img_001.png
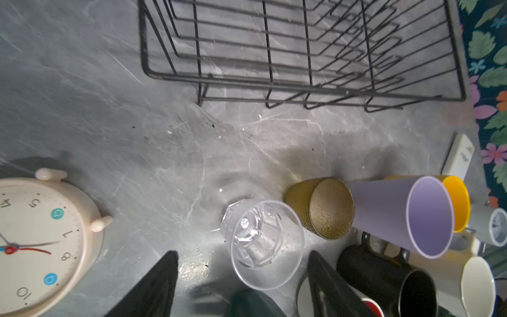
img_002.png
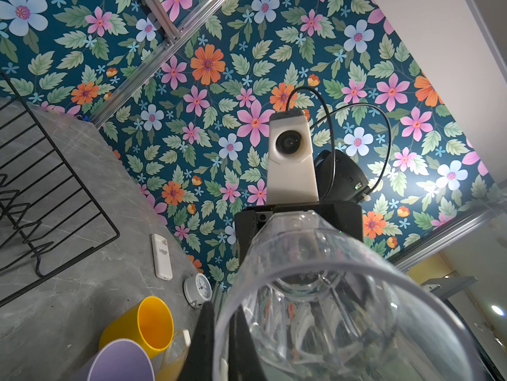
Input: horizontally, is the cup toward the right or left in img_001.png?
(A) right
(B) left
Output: (A)
